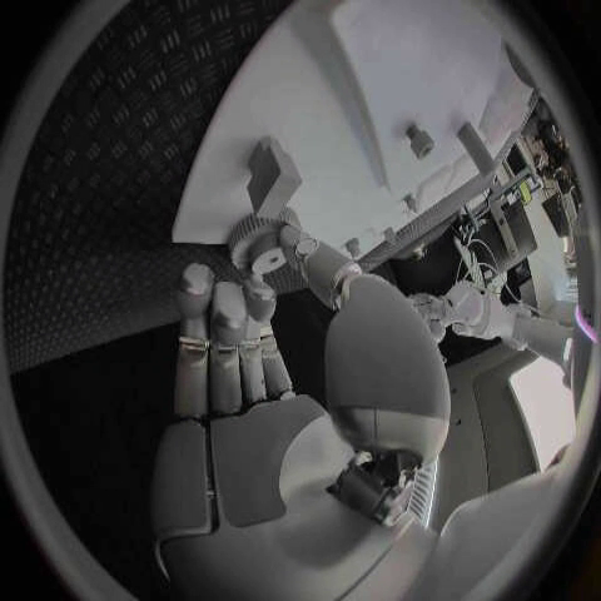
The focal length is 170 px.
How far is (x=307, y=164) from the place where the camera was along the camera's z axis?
89mm

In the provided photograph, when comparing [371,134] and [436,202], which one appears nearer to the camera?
[371,134]

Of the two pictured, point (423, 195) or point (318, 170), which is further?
point (423, 195)

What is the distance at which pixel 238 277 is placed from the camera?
0.609ft

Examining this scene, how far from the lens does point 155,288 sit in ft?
0.392

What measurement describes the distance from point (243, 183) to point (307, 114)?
1.72 inches

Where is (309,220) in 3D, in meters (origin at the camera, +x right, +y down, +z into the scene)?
(0.013, -0.058, 0.148)

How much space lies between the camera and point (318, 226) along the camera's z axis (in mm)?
164

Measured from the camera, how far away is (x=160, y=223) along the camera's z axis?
76 mm

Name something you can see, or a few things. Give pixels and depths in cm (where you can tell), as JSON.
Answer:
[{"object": "block", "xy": [269, 174], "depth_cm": 5.9}, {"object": "gear", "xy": [254, 239], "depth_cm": 11.2}, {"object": "board", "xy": [351, 114]}]

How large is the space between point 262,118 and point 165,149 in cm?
4.3

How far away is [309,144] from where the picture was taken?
7.6cm

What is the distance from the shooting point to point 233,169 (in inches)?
2.80

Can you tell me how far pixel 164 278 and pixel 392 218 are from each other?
0.309 metres

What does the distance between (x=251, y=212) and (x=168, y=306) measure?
132mm

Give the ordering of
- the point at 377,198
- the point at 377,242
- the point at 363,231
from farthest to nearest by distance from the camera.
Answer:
1. the point at 377,242
2. the point at 363,231
3. the point at 377,198

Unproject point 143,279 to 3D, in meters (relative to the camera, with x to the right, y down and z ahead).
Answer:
(-0.120, -0.013, 0.101)

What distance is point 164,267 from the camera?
0.350 feet
